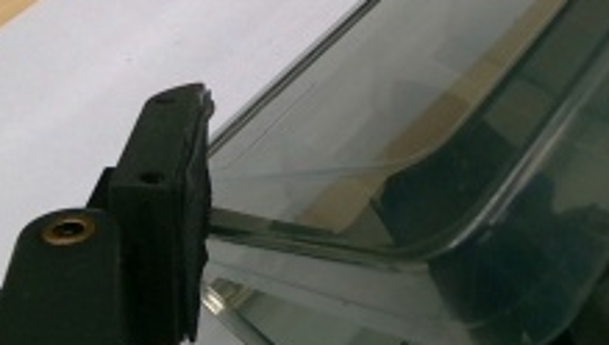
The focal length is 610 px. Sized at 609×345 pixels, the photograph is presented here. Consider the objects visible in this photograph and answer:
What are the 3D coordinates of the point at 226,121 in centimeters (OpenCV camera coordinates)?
(-3.1, -2.0, 23.4)

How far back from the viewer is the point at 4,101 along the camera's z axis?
0.803 ft

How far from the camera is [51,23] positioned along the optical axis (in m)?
0.267

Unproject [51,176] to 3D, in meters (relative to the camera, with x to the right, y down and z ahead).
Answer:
(-0.097, 0.002, 0.224)

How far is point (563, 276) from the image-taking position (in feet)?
0.213

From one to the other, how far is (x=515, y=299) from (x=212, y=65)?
0.666ft

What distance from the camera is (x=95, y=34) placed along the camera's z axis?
0.857 feet

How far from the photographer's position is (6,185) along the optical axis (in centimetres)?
22.3

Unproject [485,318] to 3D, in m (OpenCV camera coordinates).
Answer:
(0.019, 0.015, 0.065)

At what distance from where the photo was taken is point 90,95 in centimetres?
24.4

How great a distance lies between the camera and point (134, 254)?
79 millimetres

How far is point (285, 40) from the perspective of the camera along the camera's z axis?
25.4 centimetres

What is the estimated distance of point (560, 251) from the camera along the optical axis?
2.53 inches
